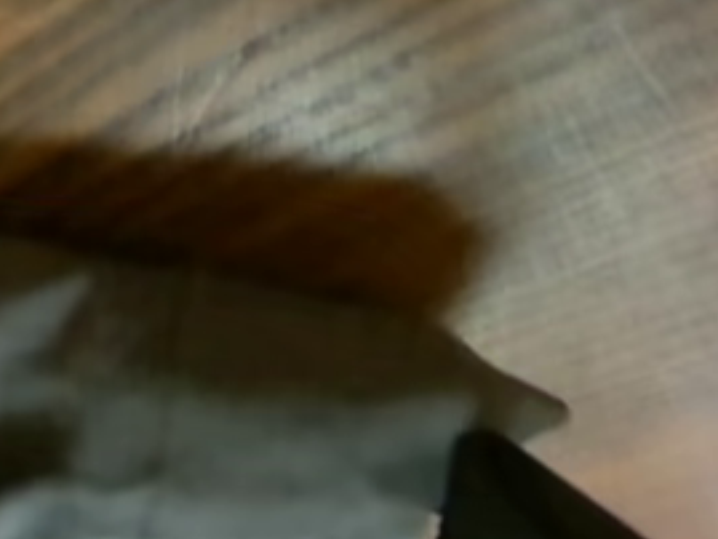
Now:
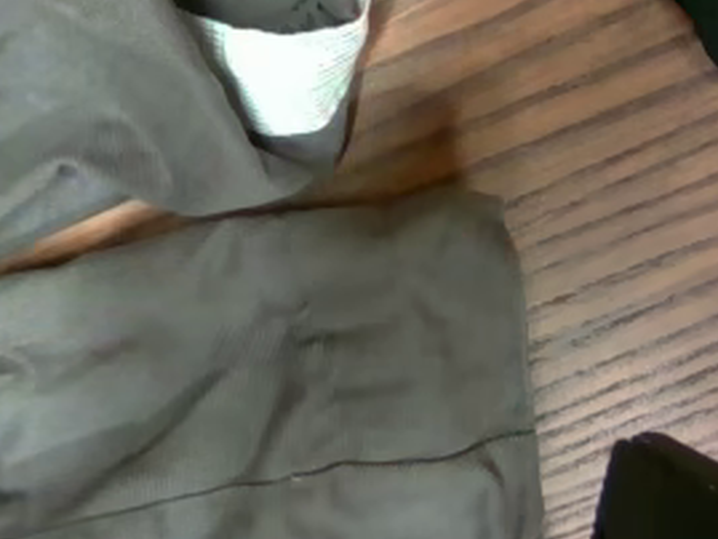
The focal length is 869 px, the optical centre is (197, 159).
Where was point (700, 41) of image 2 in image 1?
out of view
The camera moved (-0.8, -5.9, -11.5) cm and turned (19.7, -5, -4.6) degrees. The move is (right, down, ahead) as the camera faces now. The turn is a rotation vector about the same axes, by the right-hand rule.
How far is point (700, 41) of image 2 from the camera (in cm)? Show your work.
In image 1: out of view, so can't triangulate
Depth ≈ 15.8 cm
